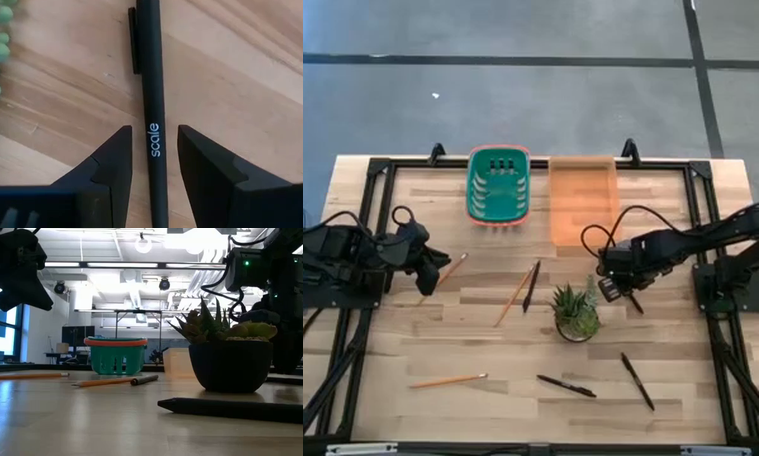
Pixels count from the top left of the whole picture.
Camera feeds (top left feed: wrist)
Say whether I should move up or down, in my camera's view, to point at the slim black plastic pen at pixel (151, 86). up
How much reach is still needed along the approach axis to get level with the slim black plastic pen at pixel (151, 86) (inches)? about 0.4 inches
